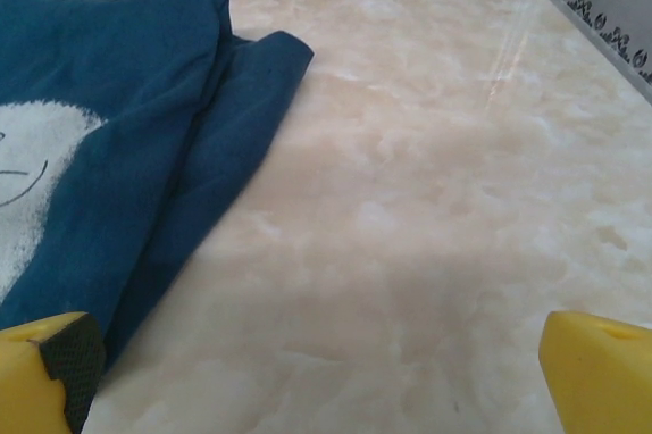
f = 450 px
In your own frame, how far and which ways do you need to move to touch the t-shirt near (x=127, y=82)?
Left: 3.6 inches; up: 0.6 inches; forward: 5.5 inches

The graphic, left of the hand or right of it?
Left

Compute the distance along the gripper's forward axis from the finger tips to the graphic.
About 2.8 inches

